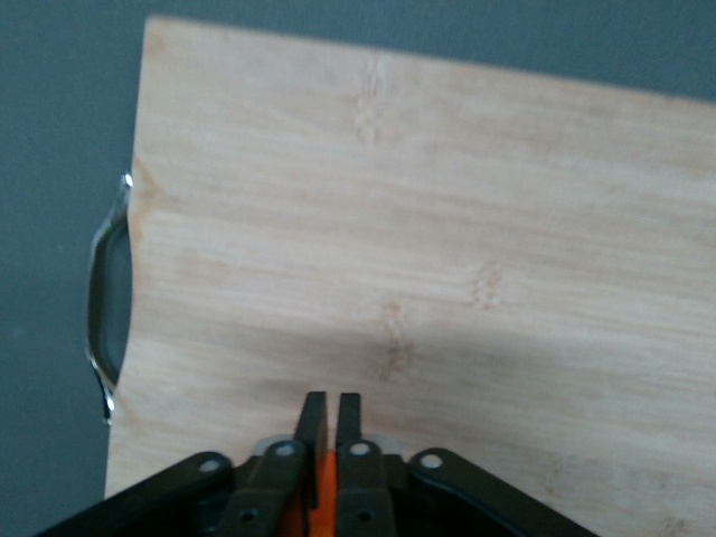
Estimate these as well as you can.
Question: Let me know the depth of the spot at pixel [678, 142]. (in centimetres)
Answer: Estimated at 16 centimetres.

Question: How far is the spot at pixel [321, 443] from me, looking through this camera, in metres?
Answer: It's 0.14 metres away.

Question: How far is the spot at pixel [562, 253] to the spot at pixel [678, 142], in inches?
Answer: approx 2 inches

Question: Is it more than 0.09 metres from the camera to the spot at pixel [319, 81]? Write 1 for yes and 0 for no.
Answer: 1

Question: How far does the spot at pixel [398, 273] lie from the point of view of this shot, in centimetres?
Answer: Looks like 18 centimetres.

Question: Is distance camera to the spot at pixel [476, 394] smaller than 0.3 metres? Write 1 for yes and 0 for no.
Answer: 1

